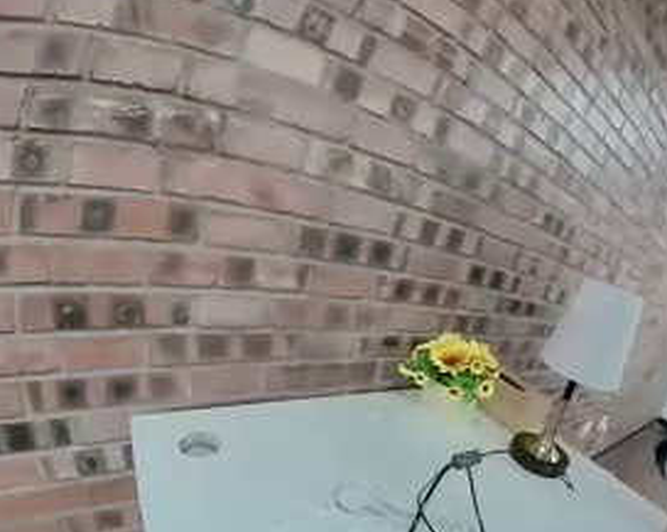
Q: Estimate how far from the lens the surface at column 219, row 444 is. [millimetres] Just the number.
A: 526
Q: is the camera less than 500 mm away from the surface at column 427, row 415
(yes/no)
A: no
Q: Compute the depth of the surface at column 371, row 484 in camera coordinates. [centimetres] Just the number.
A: 47.3
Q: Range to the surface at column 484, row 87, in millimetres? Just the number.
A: 678
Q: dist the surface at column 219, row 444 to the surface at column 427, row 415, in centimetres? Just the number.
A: 40.1
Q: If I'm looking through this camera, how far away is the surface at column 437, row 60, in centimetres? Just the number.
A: 62.8
